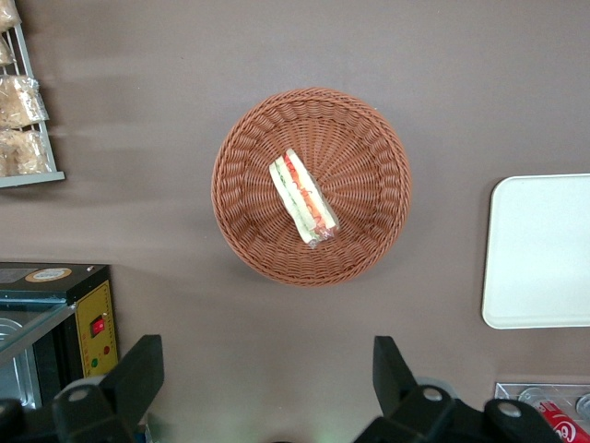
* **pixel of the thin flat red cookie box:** Not in this picture
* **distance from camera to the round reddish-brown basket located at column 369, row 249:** 55.7cm
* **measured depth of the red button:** 57.0cm
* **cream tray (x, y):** column 538, row 249
